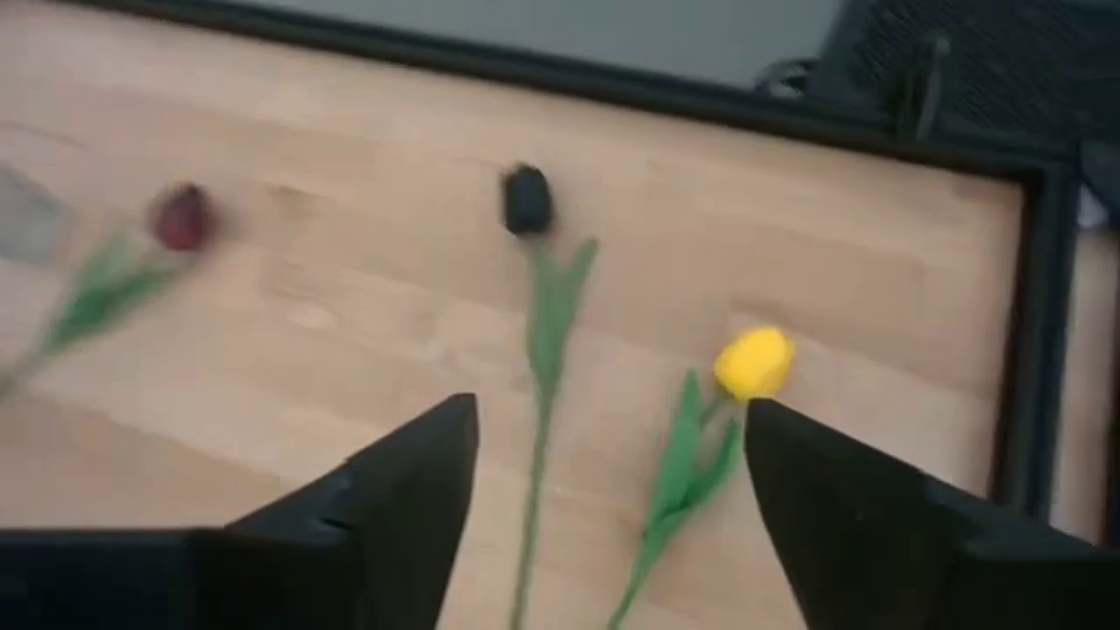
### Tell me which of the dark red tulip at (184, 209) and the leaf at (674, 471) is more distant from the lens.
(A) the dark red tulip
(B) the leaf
A

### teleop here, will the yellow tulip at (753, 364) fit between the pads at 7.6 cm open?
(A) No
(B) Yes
B

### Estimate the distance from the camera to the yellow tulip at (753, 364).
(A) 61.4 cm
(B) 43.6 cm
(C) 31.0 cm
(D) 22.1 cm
C

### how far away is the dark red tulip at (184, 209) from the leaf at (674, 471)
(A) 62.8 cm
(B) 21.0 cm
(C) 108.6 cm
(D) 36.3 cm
D

